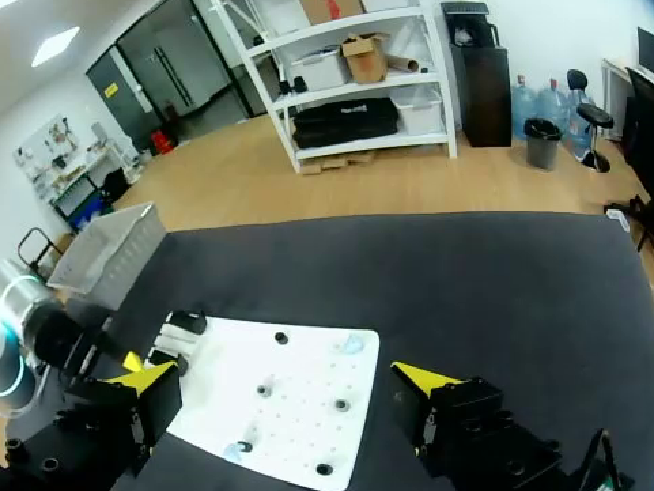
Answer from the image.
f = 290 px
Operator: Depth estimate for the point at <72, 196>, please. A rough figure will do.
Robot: About 9 feet.
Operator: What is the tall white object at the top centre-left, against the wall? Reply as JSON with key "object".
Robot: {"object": "shelving unit"}
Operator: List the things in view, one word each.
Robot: table, board, grippers, shelves, boxes, bottles, bin, stool, door, floor
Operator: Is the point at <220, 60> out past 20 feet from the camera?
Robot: No.
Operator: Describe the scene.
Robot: A dark table fills the foreground, with a white perforated board holding small black cylindrical pieces between two black grippers with yellow tips. Behind it is a room with a light wood floor, white shelves holding boxes, and large water bottles near a bin. A glass door and a cluttered workbench are on the left.
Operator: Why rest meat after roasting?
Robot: Resting helps the meat keep its juices when it is cut.
